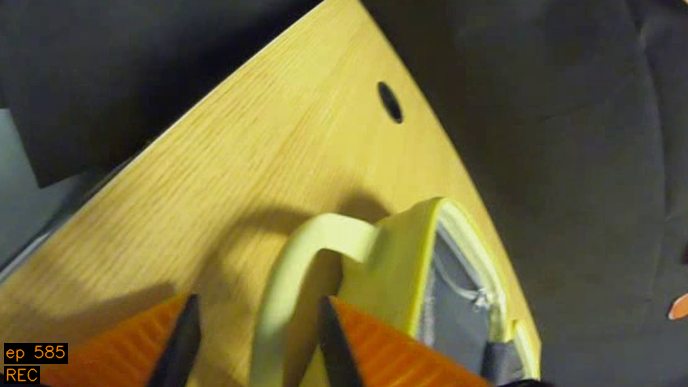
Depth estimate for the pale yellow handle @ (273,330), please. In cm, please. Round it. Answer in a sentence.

The depth is 15 centimetres.

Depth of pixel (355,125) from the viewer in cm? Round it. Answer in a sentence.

I'd estimate 38 centimetres.

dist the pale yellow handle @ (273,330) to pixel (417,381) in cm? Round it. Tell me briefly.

About 7 centimetres, straight-line.

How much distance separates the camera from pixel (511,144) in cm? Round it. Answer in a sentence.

It's 60 centimetres away.

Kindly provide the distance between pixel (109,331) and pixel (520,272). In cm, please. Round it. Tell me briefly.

91 centimetres or so.

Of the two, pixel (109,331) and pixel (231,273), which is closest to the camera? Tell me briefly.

Closer: pixel (109,331)

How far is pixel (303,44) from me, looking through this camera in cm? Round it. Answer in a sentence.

Pixel (303,44) sits about 35 centimetres away.

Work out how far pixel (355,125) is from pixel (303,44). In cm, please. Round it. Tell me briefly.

Straight line: 10 centimetres.

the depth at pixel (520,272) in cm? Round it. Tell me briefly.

86 centimetres.

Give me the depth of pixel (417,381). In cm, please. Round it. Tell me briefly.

10 centimetres.

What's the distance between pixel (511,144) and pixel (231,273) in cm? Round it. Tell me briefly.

Close to 54 centimetres.

